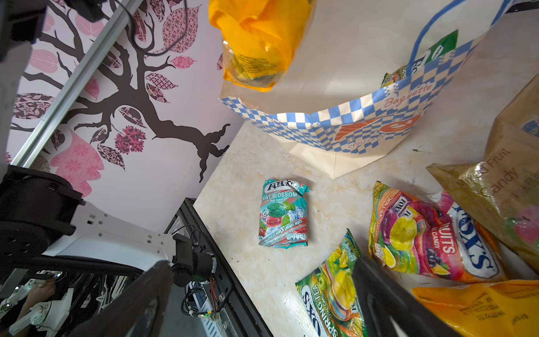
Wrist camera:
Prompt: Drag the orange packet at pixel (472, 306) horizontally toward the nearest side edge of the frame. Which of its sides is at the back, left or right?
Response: left

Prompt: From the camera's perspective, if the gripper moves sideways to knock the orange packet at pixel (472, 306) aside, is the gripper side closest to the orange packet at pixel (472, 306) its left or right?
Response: right

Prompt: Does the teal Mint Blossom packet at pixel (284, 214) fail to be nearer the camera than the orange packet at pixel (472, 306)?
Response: yes

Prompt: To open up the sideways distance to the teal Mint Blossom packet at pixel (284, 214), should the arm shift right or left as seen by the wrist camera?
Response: left

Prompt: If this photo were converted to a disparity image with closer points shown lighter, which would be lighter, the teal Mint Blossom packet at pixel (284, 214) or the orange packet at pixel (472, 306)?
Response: the orange packet

